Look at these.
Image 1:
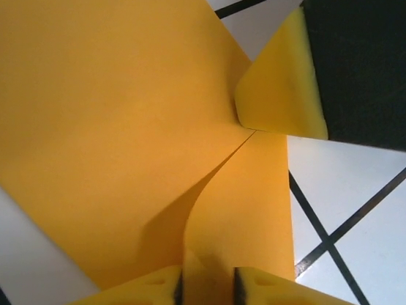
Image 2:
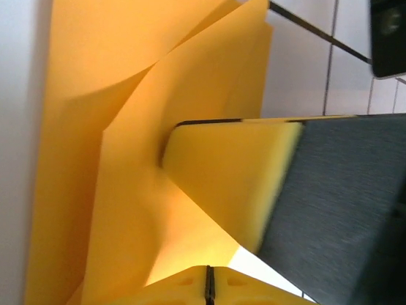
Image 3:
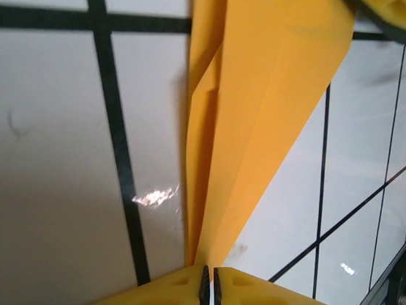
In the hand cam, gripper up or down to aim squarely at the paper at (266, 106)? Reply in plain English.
In the picture, up.

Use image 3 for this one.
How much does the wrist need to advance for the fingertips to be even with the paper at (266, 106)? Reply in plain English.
Estimated 3.1cm.

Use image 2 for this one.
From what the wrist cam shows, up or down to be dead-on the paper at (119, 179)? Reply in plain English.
Go up.

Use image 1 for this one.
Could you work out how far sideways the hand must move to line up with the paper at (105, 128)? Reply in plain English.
About 3.5cm left.

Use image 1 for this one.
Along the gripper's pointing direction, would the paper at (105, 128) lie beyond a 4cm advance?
no

